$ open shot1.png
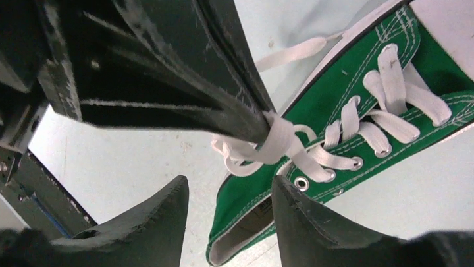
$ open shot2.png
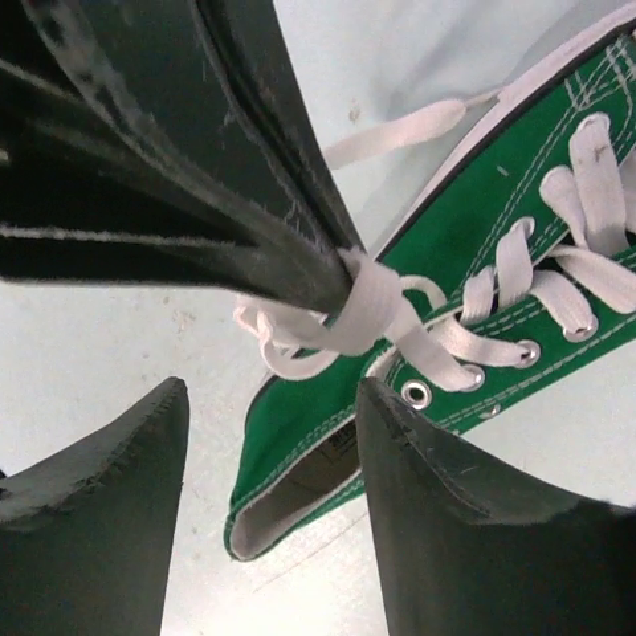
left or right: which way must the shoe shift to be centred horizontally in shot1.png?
left
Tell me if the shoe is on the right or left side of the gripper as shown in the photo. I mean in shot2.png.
right
